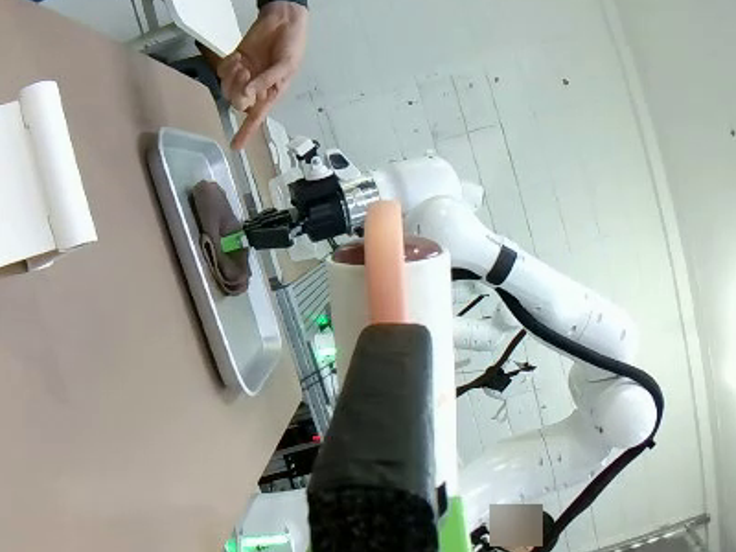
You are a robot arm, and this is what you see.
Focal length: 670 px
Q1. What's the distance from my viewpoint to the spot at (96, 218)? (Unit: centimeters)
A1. about 60.3 centimeters

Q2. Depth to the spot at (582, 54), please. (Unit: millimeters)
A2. about 3642 millimeters

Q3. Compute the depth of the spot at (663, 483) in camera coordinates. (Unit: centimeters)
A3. about 395.7 centimeters

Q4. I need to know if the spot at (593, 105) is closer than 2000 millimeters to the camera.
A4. no

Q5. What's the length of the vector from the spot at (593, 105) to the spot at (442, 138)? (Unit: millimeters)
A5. about 916 millimeters

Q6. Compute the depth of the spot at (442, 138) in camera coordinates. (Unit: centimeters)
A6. about 378.3 centimeters

